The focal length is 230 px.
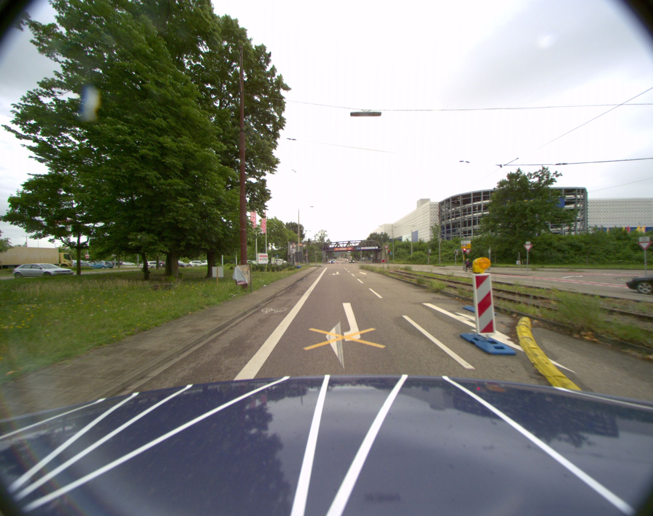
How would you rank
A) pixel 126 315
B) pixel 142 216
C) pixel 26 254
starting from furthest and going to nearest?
1. pixel 26 254
2. pixel 142 216
3. pixel 126 315

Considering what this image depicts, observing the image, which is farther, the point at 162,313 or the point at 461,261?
the point at 461,261

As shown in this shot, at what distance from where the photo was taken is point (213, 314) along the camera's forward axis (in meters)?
6.86

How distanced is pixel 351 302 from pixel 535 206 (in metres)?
55.9

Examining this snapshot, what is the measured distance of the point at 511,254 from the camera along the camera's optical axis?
55583mm

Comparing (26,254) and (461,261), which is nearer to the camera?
(26,254)

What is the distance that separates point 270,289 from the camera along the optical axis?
12302mm

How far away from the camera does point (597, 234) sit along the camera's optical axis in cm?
4198

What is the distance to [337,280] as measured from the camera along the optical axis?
17.5 m

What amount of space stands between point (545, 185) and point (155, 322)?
69.9 m

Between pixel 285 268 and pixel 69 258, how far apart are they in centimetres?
3560

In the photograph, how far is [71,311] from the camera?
5.71 meters

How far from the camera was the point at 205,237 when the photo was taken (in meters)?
13.2

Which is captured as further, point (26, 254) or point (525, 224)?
point (525, 224)

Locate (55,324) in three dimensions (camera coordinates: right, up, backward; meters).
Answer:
(-6.13, -1.43, -5.16)

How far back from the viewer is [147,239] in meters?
11.6

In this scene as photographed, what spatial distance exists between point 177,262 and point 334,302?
443 inches

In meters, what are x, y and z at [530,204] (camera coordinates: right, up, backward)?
(40.66, 11.20, -45.93)

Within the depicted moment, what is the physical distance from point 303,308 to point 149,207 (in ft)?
38.6

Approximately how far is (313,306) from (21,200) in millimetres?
26548

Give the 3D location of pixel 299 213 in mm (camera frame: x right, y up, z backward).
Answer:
(-5006, 8316, -40105)

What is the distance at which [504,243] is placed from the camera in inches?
1961

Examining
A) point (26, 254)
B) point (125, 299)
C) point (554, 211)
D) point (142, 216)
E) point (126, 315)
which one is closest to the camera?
point (126, 315)
